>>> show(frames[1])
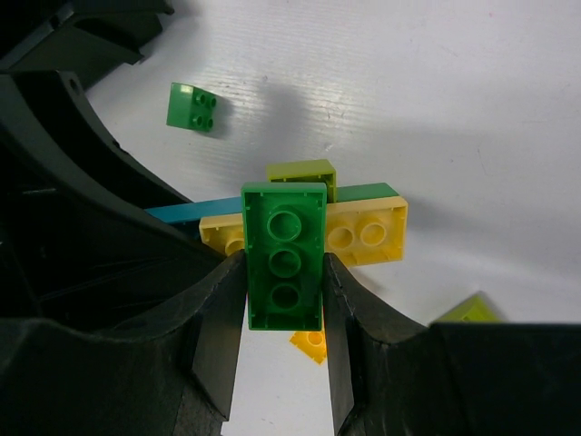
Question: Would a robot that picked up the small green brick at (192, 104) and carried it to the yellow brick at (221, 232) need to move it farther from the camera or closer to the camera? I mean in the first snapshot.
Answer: closer

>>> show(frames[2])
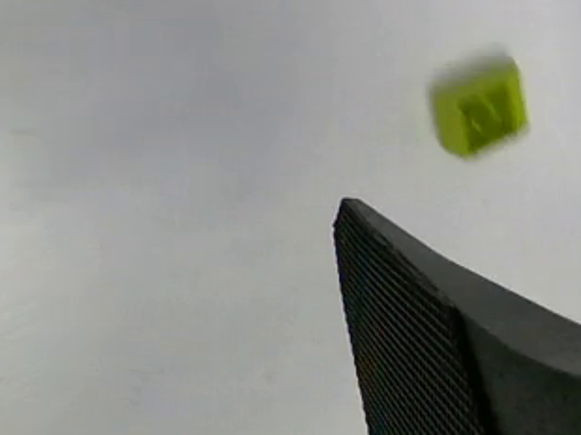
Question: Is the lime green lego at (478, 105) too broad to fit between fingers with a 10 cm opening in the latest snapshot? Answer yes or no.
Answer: no

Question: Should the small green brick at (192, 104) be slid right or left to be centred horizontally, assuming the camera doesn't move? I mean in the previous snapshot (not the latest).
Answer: right

